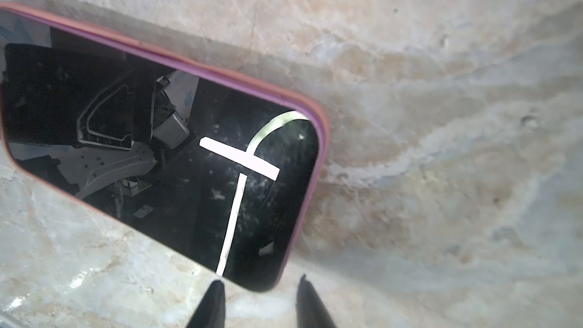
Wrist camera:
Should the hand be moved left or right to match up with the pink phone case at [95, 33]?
left
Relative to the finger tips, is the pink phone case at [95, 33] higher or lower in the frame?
higher
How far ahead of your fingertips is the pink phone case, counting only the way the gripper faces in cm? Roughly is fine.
4
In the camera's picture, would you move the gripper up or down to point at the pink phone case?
up
